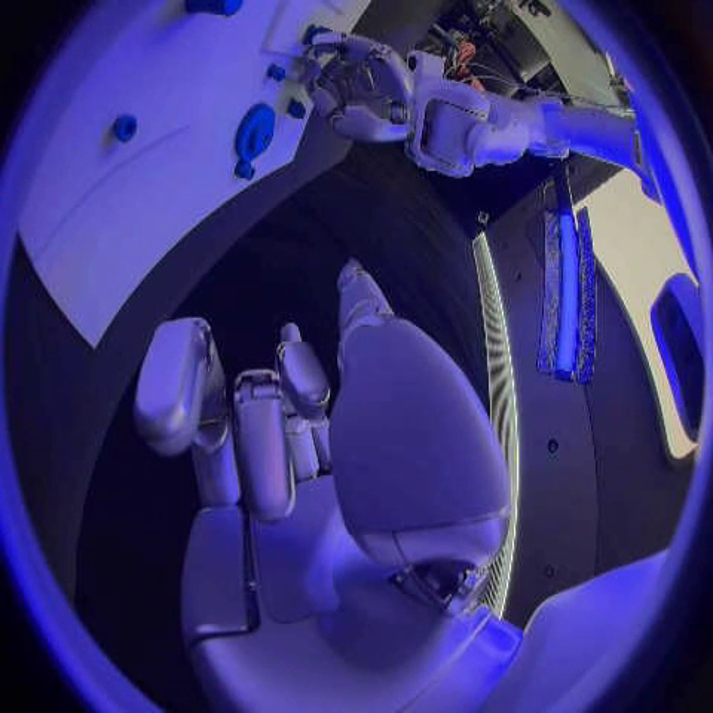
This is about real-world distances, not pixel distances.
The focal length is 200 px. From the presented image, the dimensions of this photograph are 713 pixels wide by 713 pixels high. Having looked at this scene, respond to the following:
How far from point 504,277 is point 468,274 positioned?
362 millimetres

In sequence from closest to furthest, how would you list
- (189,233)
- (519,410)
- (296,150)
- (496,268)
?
(189,233)
(296,150)
(519,410)
(496,268)

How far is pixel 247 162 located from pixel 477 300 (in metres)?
1.970

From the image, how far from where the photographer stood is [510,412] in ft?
3.546

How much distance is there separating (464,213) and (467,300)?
4.373ft

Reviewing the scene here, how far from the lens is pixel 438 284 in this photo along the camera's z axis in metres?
1.331

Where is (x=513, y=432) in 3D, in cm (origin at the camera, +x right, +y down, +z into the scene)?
(105.0, 39.6, 101.2)

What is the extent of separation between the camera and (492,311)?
1.526 meters

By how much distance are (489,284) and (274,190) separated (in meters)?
2.079

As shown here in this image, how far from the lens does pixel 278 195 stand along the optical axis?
352 millimetres

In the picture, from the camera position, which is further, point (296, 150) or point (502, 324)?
point (502, 324)

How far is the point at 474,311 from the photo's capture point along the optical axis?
152.3 centimetres

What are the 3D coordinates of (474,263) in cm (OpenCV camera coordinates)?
(143.4, -85.8, 197.2)

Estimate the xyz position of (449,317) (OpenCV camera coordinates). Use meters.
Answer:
(0.674, -0.214, 1.265)

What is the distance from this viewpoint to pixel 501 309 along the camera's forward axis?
4.806 feet

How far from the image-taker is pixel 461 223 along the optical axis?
2.197m

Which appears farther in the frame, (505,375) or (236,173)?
(505,375)

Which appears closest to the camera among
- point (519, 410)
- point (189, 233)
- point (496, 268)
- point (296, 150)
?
point (189, 233)

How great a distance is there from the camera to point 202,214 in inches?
7.02

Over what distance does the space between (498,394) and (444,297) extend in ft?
2.228

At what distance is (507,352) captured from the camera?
1.271 meters

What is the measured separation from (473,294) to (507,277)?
0.402 m
